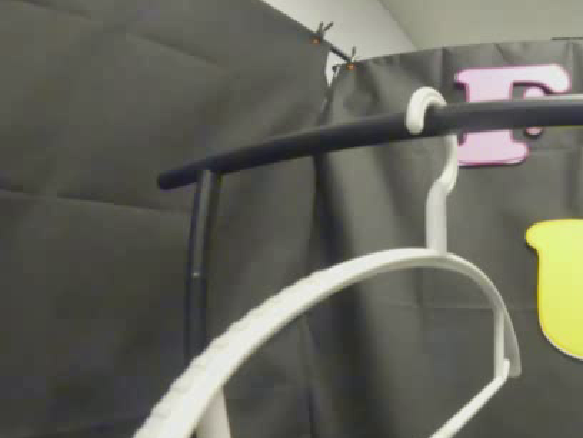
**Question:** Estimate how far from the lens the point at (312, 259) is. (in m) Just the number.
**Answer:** 1.105

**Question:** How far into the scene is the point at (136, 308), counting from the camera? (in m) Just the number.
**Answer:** 0.809

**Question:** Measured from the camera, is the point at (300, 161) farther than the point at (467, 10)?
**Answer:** no

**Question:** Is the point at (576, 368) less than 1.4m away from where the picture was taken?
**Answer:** yes

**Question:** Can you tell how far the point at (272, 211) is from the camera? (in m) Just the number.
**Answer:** 1.073

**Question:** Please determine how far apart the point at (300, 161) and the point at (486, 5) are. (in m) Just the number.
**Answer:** 1.973

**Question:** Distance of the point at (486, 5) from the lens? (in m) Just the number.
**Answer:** 2.294

